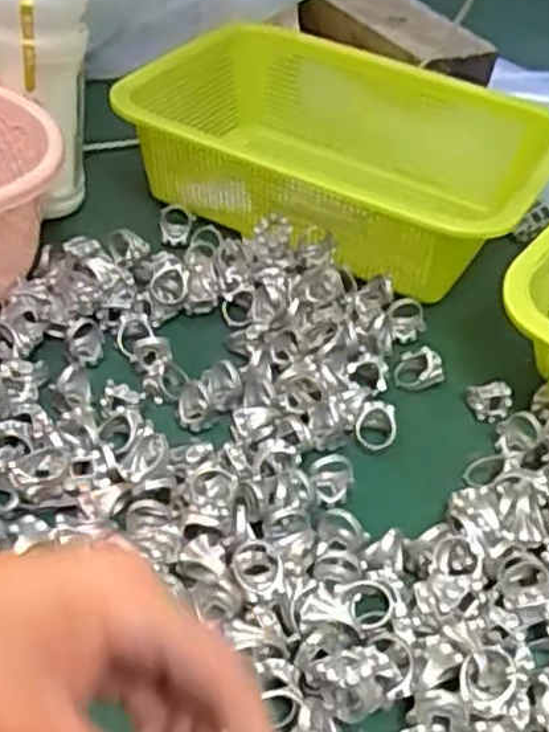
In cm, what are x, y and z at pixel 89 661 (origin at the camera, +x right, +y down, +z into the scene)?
(-4.0, 6.3, 17.4)

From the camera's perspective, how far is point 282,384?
0.45 metres

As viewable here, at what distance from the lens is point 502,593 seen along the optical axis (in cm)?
35.9

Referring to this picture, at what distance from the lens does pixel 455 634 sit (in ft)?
1.11

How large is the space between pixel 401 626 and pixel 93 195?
393 millimetres

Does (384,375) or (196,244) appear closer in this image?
(384,375)

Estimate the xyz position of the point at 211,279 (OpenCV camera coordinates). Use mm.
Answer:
(-38, -49, 505)

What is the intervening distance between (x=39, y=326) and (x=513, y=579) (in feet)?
0.92

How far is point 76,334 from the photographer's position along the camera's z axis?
0.46 metres

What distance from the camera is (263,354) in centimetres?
46.7

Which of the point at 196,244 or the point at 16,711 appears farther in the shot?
the point at 196,244

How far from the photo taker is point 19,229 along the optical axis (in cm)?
44.7

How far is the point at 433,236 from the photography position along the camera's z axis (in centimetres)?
49.4

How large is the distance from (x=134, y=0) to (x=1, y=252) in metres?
0.40

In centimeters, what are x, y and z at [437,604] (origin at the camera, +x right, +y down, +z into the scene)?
(6.8, 10.0, 35.0)

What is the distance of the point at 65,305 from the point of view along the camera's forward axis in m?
0.47

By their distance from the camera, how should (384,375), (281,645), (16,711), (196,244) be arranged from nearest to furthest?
(16,711) < (281,645) < (384,375) < (196,244)

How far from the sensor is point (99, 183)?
63.5 centimetres

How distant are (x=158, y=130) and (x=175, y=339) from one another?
0.436 ft

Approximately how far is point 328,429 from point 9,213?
193 mm

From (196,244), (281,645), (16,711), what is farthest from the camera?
(196,244)

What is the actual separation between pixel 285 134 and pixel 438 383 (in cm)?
30.0
